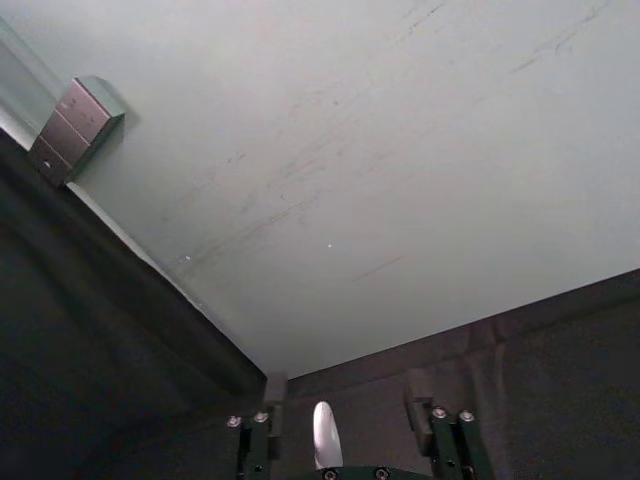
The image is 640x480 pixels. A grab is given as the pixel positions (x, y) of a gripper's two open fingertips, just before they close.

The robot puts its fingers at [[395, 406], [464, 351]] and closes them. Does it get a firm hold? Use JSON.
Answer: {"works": false, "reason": "misses"}

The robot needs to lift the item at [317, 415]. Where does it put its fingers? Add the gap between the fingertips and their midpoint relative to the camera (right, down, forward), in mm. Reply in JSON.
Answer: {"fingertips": [[334, 476], [388, 448]], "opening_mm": 29, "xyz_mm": [18, 98, 172]}

